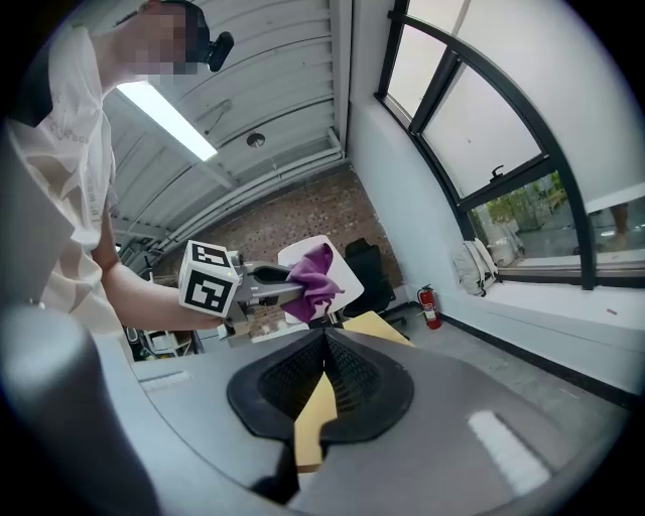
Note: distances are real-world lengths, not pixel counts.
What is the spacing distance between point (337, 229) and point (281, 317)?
1611 millimetres

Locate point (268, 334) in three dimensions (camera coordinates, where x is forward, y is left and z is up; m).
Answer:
(2.204, 0.915, -1.297)

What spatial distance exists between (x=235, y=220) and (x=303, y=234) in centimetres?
126.8

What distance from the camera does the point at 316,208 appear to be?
2309 millimetres

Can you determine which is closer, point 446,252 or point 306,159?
point 446,252

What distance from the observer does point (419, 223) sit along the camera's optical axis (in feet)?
4.253

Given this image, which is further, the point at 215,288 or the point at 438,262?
the point at 438,262

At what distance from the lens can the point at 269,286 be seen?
9.08 inches

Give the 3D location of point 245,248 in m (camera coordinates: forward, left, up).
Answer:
(2.340, 1.317, 0.083)

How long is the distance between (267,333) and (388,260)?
7.239 feet

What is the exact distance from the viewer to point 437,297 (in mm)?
1356

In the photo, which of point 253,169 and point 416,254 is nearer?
point 416,254

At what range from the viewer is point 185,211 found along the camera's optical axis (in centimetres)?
215.9

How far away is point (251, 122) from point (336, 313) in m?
2.172

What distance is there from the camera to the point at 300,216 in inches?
91.18

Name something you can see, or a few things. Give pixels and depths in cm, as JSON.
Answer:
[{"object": "shade", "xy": [311, 281], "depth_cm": 25.5}]

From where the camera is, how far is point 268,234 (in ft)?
7.648

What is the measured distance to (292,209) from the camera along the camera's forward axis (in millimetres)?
2335
